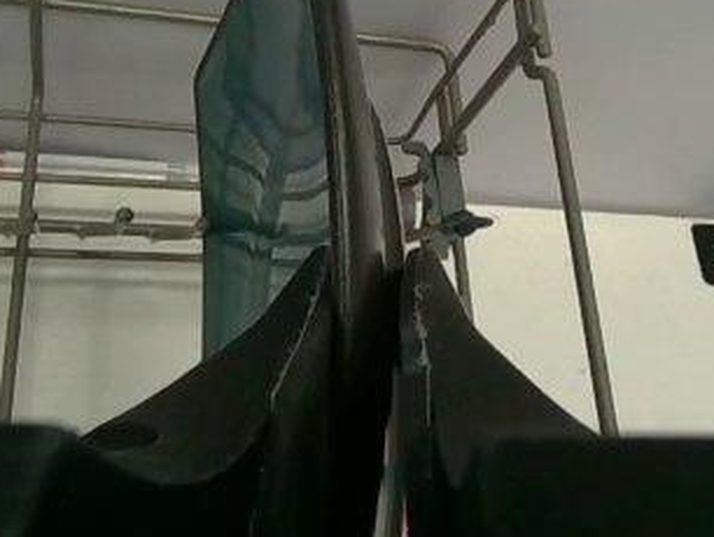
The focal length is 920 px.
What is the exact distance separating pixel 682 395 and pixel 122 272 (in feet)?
0.853

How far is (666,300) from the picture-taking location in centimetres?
44.7

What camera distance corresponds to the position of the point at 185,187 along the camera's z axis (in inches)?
14.75

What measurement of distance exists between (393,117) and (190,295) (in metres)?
0.109

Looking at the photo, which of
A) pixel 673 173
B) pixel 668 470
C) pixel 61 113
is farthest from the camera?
pixel 673 173

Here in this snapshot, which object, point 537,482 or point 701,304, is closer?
point 537,482

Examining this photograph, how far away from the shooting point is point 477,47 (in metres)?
0.330

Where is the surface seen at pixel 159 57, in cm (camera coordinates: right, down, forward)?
(-7.2, -7.8, 33.3)

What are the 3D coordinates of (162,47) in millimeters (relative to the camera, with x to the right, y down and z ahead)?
(-70, -80, 327)

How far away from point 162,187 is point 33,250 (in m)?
0.053

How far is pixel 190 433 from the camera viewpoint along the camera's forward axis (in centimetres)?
7.7

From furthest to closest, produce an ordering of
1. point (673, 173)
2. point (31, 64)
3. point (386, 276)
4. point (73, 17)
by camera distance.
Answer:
point (673, 173) > point (31, 64) > point (73, 17) > point (386, 276)

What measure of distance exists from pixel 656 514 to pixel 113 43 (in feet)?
1.045

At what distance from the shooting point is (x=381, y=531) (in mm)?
132

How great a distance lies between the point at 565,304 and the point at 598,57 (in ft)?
0.426

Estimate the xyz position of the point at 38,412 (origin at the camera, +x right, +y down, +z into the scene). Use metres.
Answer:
(-0.113, 0.050, 0.341)

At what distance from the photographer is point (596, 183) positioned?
1.441ft

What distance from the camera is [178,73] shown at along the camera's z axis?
343 millimetres

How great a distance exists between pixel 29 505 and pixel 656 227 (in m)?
0.457

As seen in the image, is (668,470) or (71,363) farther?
(71,363)

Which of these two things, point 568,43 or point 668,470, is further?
point 568,43

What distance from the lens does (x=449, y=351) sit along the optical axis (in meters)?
0.099

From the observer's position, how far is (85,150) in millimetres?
369
